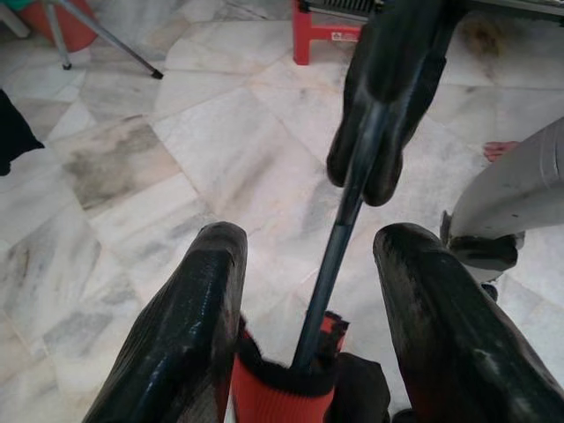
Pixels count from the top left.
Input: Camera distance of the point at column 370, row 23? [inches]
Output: roughly 4.8 in
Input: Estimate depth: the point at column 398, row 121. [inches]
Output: roughly 4.7 in
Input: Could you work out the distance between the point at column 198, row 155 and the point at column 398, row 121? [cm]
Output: roughly 96.9 cm
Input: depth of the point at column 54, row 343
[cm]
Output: roughly 89.6 cm
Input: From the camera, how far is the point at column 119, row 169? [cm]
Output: roughly 106.4 cm
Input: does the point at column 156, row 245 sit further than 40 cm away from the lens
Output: yes
